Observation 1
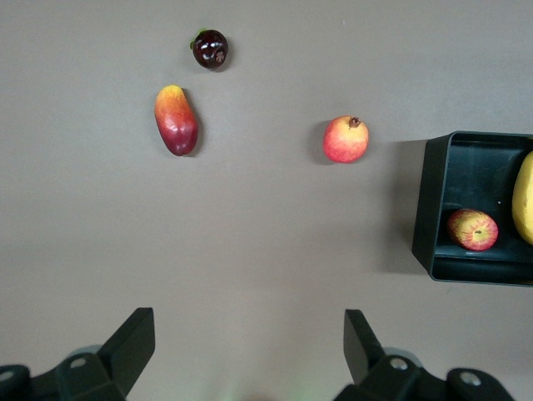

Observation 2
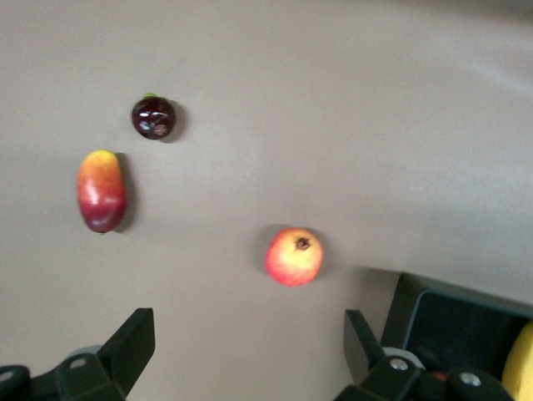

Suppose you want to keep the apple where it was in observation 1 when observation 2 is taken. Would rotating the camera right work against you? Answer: yes
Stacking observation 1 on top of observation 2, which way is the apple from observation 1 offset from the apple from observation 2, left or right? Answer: right
